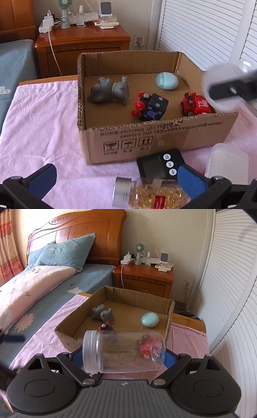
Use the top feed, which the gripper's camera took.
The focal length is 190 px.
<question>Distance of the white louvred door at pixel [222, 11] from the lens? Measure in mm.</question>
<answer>Close to 704 mm.</answer>
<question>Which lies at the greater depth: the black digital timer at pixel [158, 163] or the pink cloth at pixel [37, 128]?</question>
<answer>Farther: the pink cloth</answer>
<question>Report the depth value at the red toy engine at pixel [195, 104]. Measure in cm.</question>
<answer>Around 34.1 cm.</answer>
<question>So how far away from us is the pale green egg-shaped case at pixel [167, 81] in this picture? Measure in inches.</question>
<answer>Approximately 16.4 in.</answer>
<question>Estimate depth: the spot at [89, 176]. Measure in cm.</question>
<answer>Roughly 25.6 cm.</answer>
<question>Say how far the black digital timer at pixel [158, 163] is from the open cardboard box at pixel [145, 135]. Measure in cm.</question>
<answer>Best guess: 5.3 cm.</answer>
